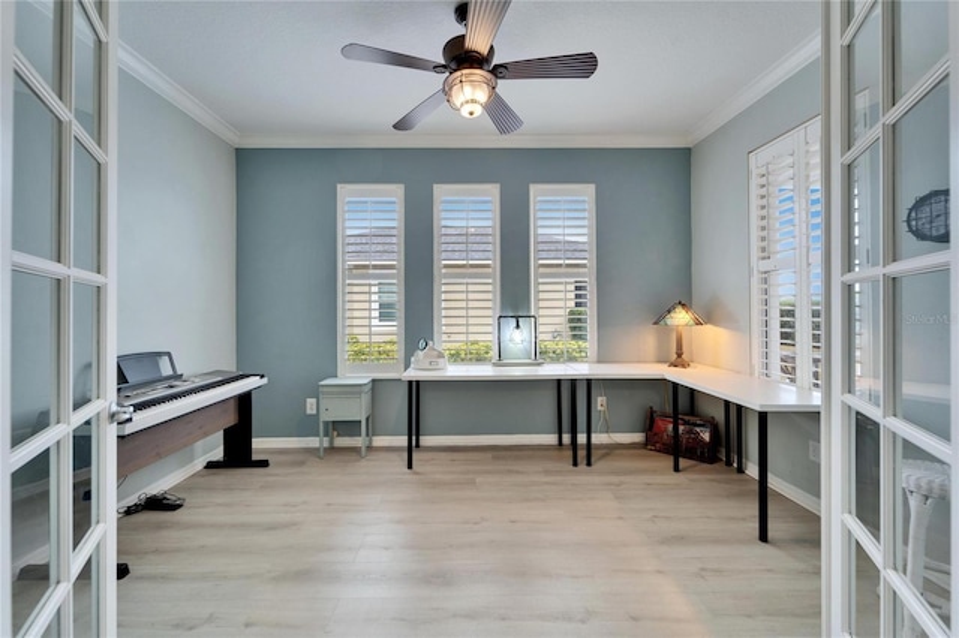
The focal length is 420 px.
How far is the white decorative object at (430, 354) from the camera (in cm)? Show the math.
Opposite edges: (410, 359), (447, 359)
True span ≈ 28.7 cm
Span in the image = 447 − 410 = 37 px
Depth = focal length × true span ÷ span in the image = 420 × 28.7 ÷ 37 = 325.8 cm
